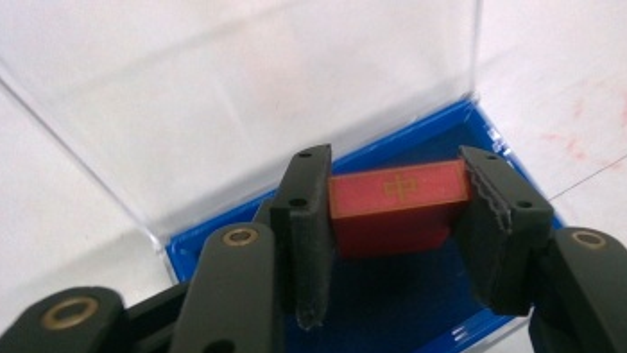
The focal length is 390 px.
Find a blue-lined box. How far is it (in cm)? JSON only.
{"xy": [382, 314], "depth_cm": 13.5}
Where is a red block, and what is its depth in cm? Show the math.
Location: (395, 208)
Opposite edges: (332, 218), (465, 201)
Apparent size = √((465 - 332)² + (218 - 201)²) = 134 px
Real size ≈ 3.3 cm
Distance from the camera = focal length · real size / apparent size = 390 · 3.3 / 134 = 9.6 cm
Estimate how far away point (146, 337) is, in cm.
6.9
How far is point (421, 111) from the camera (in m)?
0.180
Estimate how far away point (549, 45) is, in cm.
19.5
